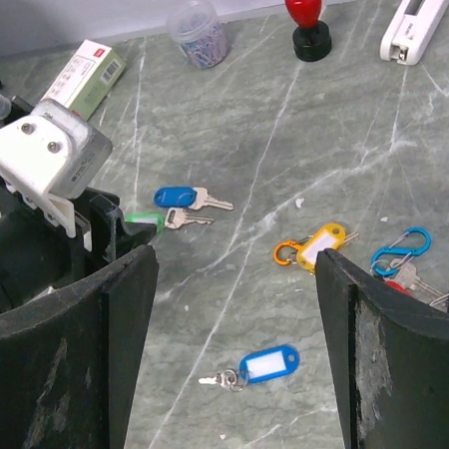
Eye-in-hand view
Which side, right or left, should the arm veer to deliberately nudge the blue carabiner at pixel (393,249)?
Right.
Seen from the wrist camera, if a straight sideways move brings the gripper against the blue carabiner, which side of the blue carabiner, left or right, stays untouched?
Right.
